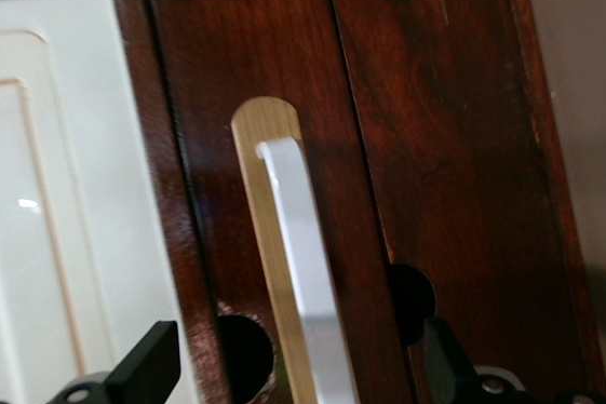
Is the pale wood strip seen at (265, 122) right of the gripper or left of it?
Left.
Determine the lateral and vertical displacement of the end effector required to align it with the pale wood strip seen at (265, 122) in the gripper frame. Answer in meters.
Left: 0.015 meters; up: 0.069 meters.
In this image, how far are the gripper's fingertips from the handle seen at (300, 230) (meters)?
0.032 meters.
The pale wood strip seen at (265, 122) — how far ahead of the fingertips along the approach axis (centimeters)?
2.7 centimeters.
